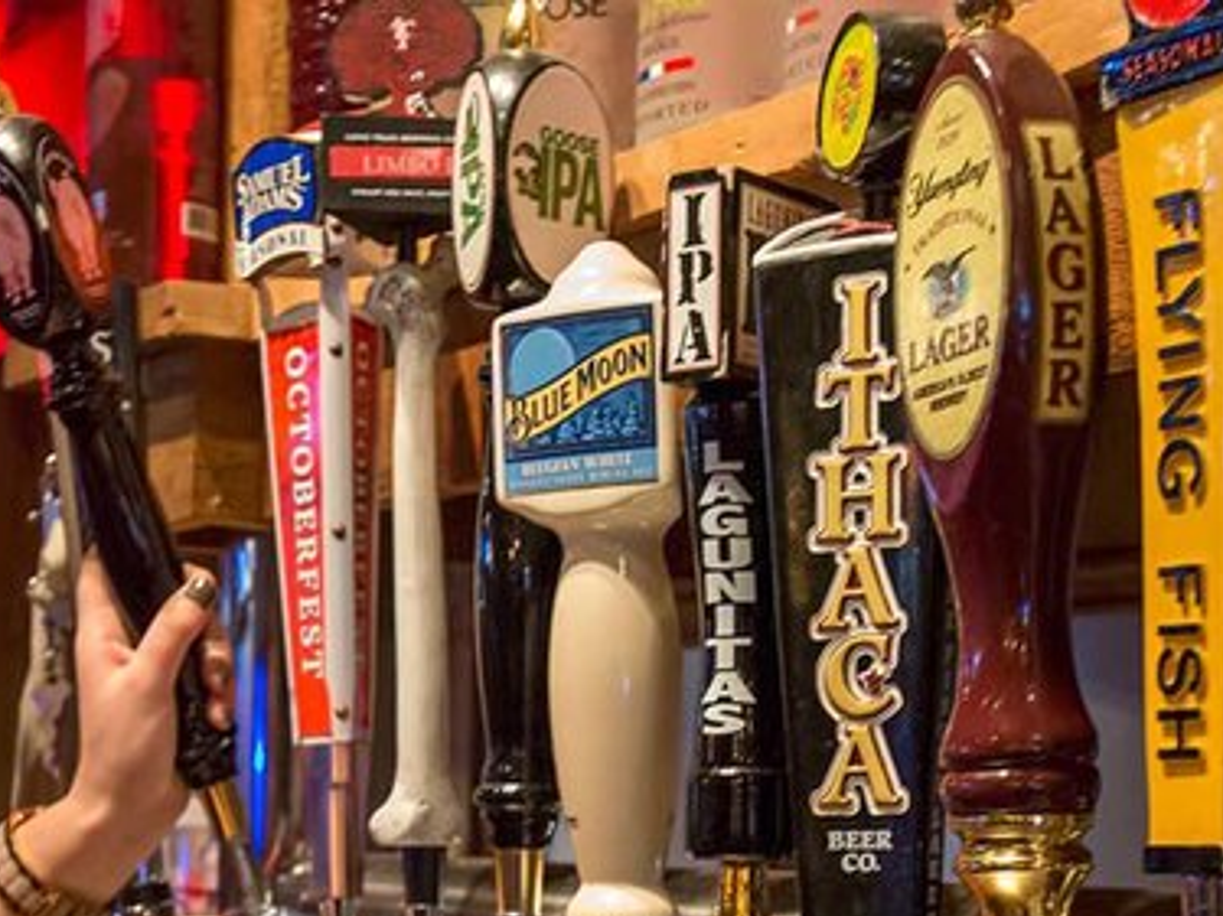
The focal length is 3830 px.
camera-to-yellow tap handle @ (1201, 441) distance = 1.12m
the tap handle @ (852, 585) distance from viewpoint = 1.25m
depth at the goose ipa tap handle @ (516, 562) = 1.41m
the point at (360, 291) z-depth = 1.51m
dist the tap handle @ (852, 585) to the point at (1165, 57) = 0.21m
measured depth of the point at (647, 324) = 1.35m
closest to lens, the point at (314, 578) or the point at (1165, 57) = the point at (1165, 57)
